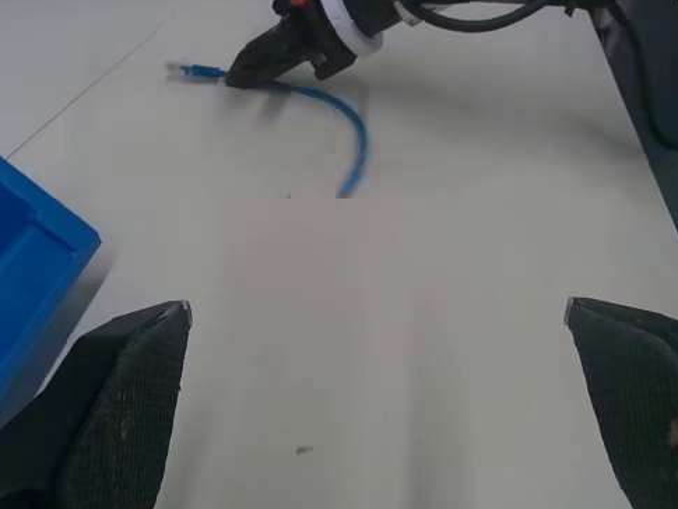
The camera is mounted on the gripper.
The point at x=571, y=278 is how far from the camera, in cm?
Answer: 25.8
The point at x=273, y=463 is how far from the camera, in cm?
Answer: 18.8
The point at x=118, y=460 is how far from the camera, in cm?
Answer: 6.8
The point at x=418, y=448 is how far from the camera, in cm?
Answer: 19.4
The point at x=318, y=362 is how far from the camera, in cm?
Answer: 22.0
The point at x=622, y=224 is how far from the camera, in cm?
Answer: 29.1
